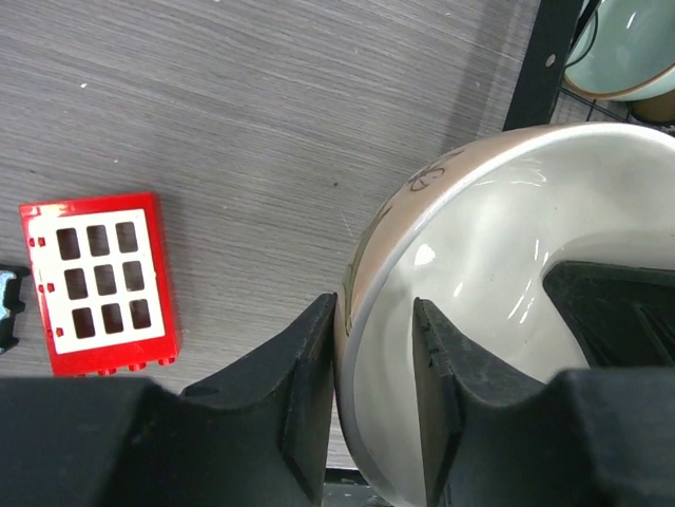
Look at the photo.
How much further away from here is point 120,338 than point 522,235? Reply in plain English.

It's 0.111 metres deeper.

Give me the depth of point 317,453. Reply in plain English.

I'd estimate 0.100 metres.

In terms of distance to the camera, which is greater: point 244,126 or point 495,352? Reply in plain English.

Point 244,126 is the more distant one.

